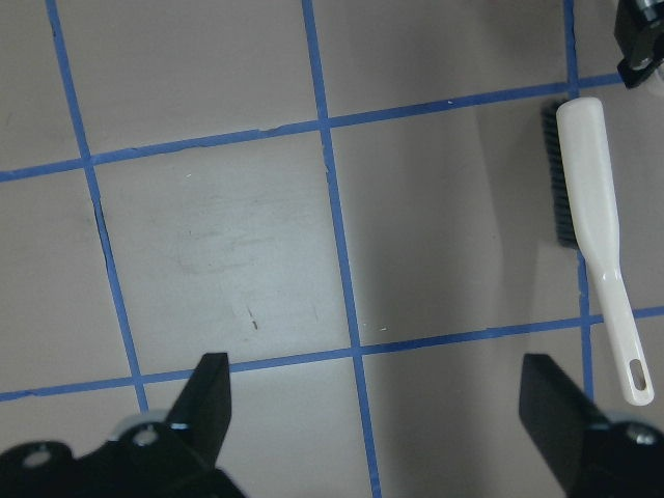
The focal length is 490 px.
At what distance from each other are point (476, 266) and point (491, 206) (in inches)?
2.41

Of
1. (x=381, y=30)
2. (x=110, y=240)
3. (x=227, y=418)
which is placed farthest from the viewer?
(x=110, y=240)

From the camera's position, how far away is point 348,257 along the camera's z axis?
0.49 m

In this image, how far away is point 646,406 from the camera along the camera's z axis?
516 mm

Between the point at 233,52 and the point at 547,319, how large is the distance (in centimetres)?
41.0

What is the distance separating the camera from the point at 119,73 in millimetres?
463

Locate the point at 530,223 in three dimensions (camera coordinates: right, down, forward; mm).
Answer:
(190, -24, 484)

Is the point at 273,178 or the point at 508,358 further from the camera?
the point at 508,358

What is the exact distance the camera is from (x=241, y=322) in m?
0.51

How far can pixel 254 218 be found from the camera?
1.599 ft

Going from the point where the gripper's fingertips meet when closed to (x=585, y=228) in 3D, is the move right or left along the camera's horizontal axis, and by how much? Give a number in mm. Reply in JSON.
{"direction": "right", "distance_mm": 205}

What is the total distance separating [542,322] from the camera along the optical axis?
503 millimetres

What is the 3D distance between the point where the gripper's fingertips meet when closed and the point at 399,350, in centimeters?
36.3

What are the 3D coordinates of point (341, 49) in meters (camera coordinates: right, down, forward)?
(0.001, -0.187, 0.456)

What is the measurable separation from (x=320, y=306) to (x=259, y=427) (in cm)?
15.4

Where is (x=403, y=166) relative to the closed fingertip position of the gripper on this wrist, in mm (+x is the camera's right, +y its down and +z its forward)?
(50, -118, 316)

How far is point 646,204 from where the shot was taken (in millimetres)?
479

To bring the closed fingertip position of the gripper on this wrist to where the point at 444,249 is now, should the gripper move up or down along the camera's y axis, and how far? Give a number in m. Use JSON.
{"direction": "up", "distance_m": 0.037}

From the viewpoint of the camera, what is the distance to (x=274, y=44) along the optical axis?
0.46m

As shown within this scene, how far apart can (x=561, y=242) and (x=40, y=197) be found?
20.67 inches

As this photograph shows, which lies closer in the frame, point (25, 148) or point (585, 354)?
point (25, 148)

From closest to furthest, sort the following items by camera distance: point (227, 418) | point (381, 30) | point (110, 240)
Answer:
1. point (227, 418)
2. point (381, 30)
3. point (110, 240)

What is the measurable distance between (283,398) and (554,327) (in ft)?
0.97

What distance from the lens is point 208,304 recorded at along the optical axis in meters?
0.50

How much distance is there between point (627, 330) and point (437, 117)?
10.08 inches

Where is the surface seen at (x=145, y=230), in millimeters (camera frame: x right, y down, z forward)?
(-197, -17, 491)
